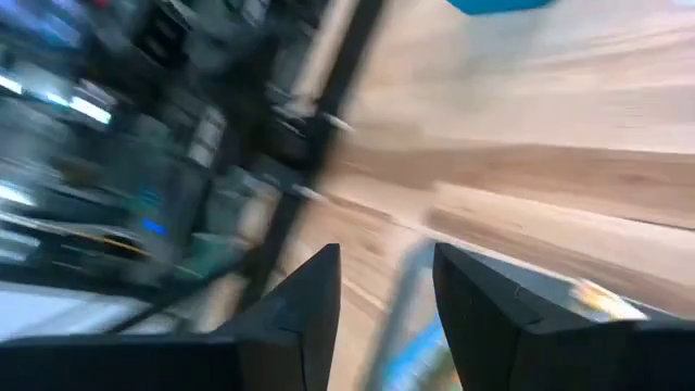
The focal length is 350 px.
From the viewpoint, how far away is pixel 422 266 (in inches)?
12.66

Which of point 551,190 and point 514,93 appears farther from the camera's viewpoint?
point 514,93

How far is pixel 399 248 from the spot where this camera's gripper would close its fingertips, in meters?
0.247

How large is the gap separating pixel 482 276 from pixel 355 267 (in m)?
0.320

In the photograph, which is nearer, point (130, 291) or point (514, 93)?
point (514, 93)

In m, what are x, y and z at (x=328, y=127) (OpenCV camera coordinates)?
(-0.036, -0.103, 0.524)

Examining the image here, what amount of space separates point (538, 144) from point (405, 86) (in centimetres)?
19.7

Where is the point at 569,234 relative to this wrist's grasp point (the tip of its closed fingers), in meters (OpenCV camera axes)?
(0.136, 0.007, 0.127)

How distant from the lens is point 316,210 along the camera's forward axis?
1.620ft

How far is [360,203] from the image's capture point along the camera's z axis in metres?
0.424

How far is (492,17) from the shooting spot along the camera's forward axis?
352 mm

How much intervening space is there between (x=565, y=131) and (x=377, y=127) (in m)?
0.228

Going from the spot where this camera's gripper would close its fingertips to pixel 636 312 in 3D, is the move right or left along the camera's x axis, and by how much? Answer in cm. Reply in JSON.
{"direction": "right", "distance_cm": 14.5}

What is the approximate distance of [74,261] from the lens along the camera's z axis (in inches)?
102.24

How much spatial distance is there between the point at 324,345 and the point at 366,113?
42.4 cm

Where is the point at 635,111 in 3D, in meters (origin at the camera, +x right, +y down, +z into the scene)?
(0.185, -0.055, 0.229)

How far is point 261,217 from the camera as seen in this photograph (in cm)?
61.7

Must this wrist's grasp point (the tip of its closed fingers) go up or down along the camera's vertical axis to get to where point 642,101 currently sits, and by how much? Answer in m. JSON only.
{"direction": "up", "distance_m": 0.081}

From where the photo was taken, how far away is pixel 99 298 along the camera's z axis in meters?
2.689

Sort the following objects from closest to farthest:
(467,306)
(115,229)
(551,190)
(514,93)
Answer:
(467,306) < (551,190) < (514,93) < (115,229)

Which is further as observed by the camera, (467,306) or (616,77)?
(616,77)

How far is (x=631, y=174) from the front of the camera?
219 millimetres

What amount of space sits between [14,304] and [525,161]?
10.596 feet

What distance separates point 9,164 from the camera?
7.205 feet

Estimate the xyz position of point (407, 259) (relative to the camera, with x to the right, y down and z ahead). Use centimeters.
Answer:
(5.3, 6.0, 33.9)

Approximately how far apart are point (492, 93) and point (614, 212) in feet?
0.503

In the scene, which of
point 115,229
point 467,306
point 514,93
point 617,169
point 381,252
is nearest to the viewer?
point 467,306
